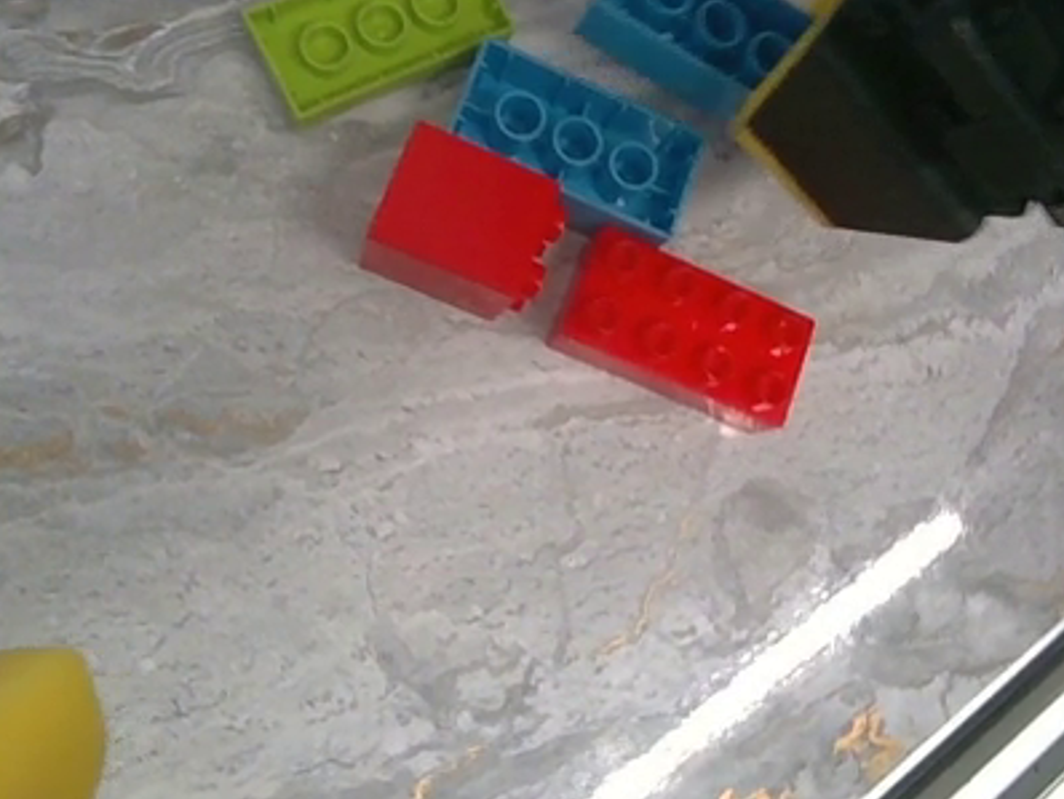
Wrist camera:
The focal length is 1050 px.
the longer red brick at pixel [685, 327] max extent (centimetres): 6.6
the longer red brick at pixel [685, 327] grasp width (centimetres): 3.4
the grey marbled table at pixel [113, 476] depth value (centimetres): 24.8
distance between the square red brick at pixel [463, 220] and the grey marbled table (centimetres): 10.3
